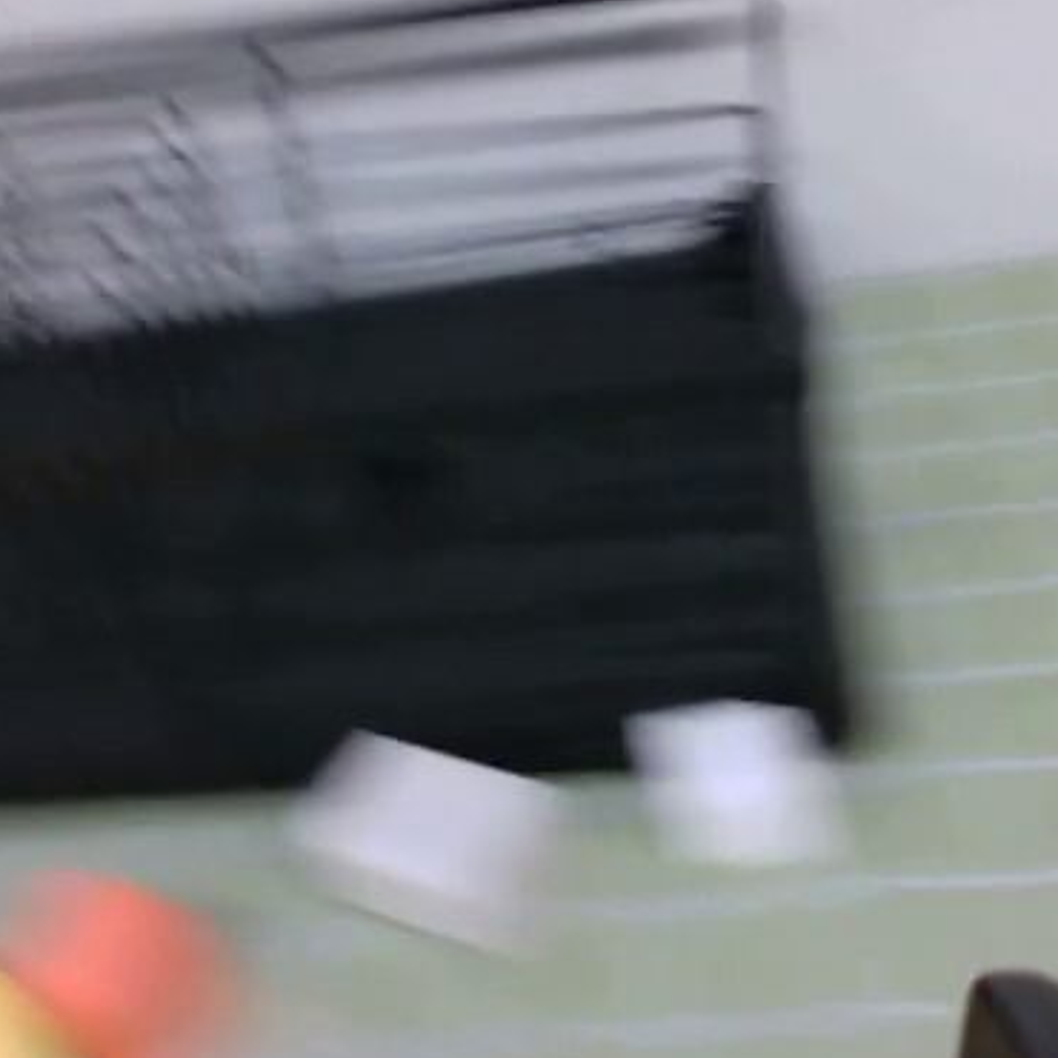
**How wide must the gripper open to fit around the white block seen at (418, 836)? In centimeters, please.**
Roughly 5.0 cm.

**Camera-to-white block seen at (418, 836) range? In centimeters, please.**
I'd estimate 48.8 cm.

